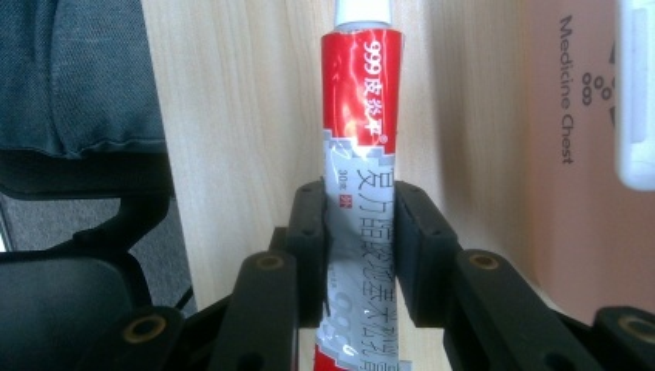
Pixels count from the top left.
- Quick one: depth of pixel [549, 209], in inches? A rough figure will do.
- 6 in
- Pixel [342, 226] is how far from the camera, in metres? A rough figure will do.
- 0.08 m
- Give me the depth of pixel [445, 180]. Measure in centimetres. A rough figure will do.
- 18 cm
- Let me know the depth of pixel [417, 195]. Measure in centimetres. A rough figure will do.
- 9 cm
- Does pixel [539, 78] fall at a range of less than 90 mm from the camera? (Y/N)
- N
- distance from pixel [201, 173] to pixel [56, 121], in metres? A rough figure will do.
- 0.16 m
